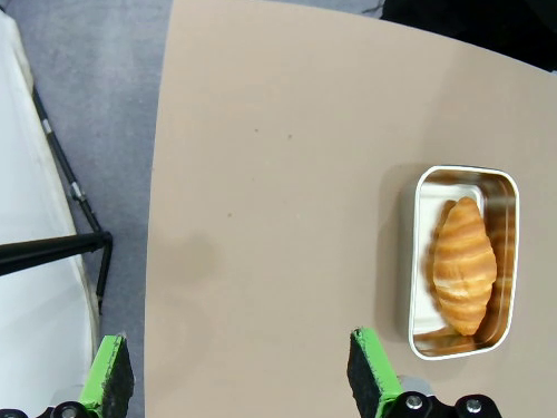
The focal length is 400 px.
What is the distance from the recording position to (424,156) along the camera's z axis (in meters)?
0.42

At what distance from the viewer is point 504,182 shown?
1.243ft

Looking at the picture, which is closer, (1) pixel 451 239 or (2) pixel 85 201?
(1) pixel 451 239

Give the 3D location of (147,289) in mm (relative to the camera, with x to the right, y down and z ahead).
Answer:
(-126, 77, 369)

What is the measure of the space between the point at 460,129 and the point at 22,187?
1.12 metres

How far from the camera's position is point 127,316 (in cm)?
128.1

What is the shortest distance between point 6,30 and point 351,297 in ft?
5.11

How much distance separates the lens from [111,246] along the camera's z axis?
126.9 centimetres

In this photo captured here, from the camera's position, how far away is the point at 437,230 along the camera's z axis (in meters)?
0.42

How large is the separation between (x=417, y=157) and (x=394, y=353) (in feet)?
0.70

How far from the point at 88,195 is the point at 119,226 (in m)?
0.16

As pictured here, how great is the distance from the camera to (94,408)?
91 millimetres

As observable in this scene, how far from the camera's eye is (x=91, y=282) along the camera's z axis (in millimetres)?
1252

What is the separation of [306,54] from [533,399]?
1.750 ft

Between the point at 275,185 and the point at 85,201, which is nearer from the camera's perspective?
the point at 275,185

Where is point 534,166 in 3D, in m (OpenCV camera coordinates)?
(0.326, -0.058, 0.444)

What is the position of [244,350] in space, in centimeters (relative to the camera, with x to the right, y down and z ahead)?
(-3.3, 14.0, 38.4)

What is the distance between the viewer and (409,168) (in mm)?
415

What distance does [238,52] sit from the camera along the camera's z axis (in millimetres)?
391

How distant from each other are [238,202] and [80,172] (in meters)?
1.10

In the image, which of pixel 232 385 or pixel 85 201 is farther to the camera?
pixel 85 201
